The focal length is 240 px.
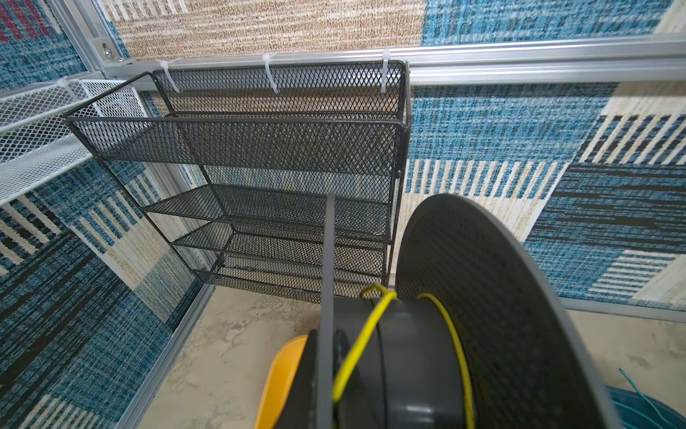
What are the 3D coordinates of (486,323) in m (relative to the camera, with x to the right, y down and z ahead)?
(0.063, 0.043, 0.096)

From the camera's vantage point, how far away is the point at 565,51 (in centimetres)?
21.5

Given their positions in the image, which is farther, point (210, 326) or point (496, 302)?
point (210, 326)

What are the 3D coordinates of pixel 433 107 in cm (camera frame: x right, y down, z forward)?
(13.6, -12.3, 31.4)

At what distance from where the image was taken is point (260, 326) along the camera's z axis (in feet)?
1.479

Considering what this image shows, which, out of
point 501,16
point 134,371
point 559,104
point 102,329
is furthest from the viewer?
point 134,371

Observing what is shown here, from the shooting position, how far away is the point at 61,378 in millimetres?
327

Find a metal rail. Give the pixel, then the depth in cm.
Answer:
[538, 56], 22.1 cm

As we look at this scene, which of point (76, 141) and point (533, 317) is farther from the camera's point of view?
point (76, 141)

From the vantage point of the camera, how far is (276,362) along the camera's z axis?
34.1cm

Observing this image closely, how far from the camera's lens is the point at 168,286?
491 mm

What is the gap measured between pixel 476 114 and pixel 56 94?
51.3 cm

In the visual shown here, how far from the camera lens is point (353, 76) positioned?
0.261m

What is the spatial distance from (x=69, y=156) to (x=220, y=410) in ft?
1.216

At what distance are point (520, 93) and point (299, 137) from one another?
279mm

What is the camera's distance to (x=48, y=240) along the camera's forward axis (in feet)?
1.004

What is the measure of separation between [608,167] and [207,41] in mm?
551

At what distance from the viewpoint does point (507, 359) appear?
83 mm
